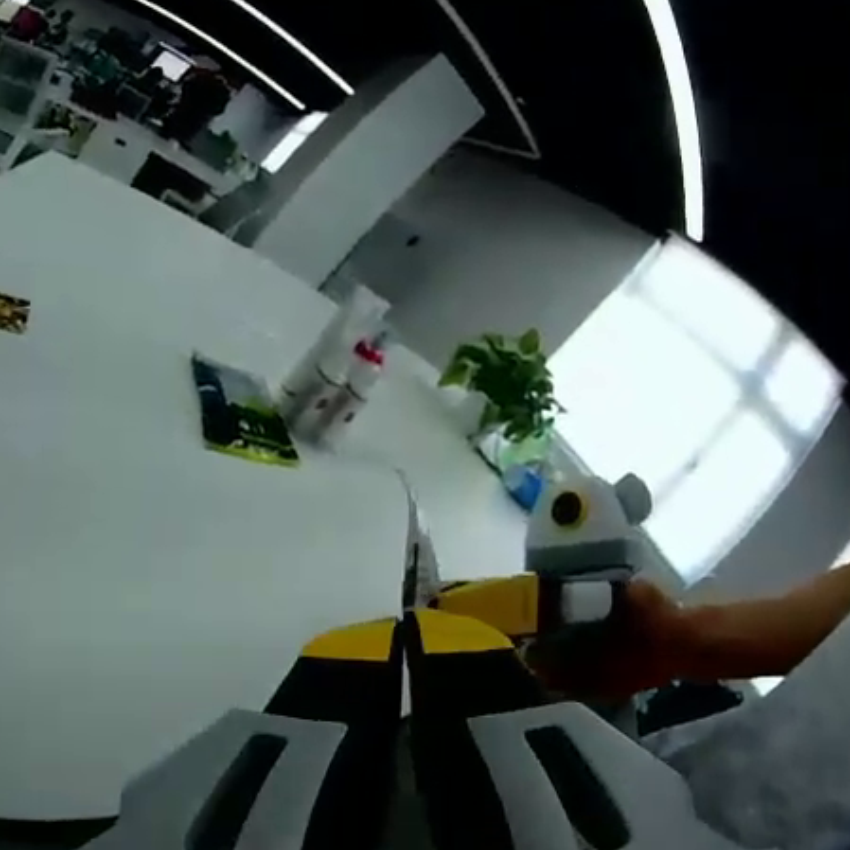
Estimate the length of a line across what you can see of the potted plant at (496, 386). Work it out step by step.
Real size ~ 36.6 cm
Endpoints: (482, 336), (513, 442)
Apparent size = sqrt((513 - 482)**2 + (442 - 336)**2) = 110 px
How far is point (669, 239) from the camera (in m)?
2.09
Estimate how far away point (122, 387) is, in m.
0.30
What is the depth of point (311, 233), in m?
2.75
